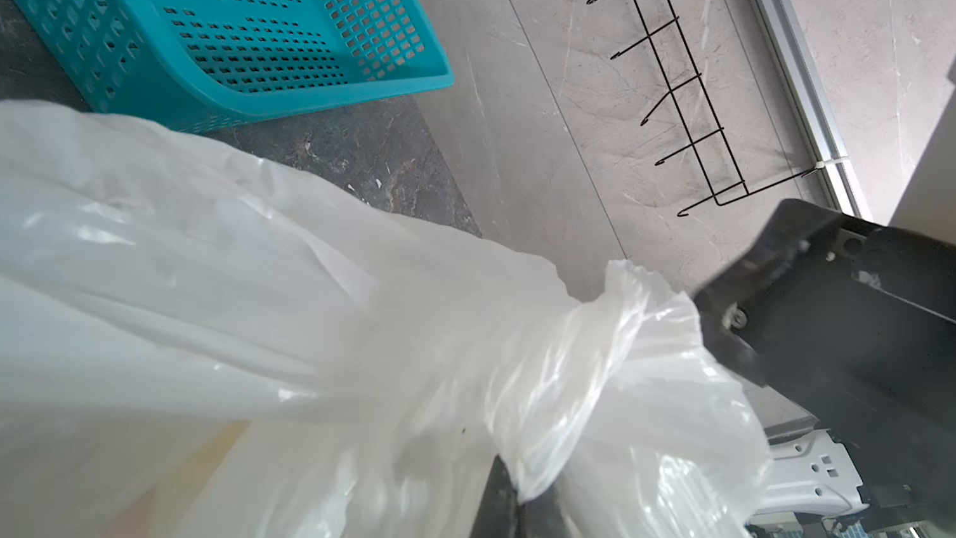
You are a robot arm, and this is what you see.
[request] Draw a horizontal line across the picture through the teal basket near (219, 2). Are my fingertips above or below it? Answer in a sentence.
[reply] In the picture, the fingertips are below the teal basket near (219, 2).
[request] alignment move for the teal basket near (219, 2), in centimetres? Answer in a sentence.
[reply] Translate 26.2 cm left and 9.2 cm up.
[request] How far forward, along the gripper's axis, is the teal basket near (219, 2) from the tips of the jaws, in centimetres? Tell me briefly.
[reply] 35.4 cm from the fingertips.
